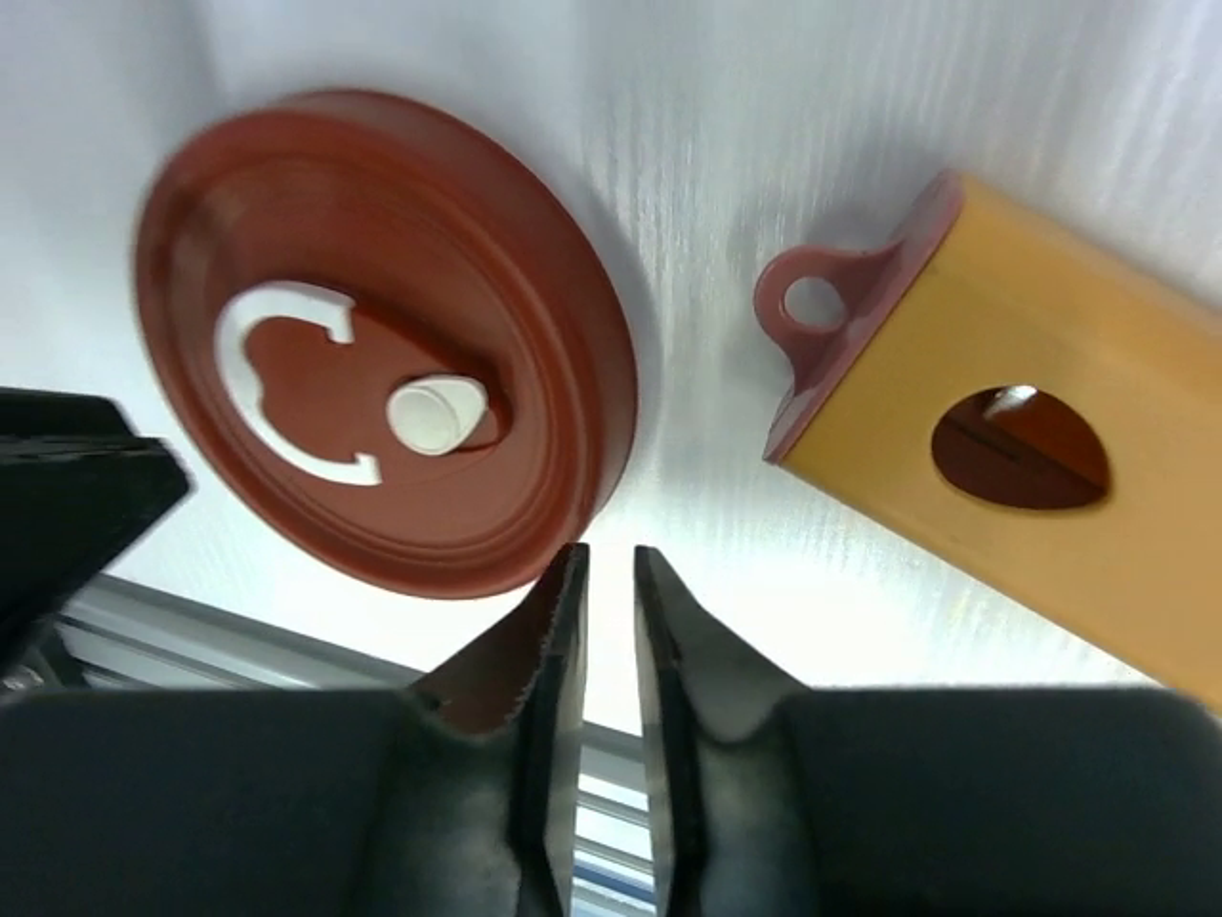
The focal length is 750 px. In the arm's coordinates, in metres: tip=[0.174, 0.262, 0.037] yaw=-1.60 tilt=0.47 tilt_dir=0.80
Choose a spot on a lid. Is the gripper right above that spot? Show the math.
Lid: at (384, 323)
Where the gripper would land: (652, 492)
Gap right in the picture ≈ -0.049 m
Gap up in the picture ≈ 0.042 m
Picture right, in the arm's axes = (cos(yaw), sin(yaw)) = (cos(-1.60), sin(-1.60)) = (-0.029, -1.000)
Picture up, in the arm's axes = (-sin(yaw), cos(yaw)) = (1.000, -0.029)
Move = gap right × picture right + gap up × picture up = -0.049 × (-0.029, -1.000) + 0.042 × (1.000, -0.029) = (0.043, 0.048) m
Target = tip + move = (0.174, 0.262) + (0.043, 0.048) = (0.217, 0.310) m
Distance to move = √(0.043² + 0.048²) = 0.064 m
Lined up (within 0.02 m)? 0.064 ≥ 0.02, so no
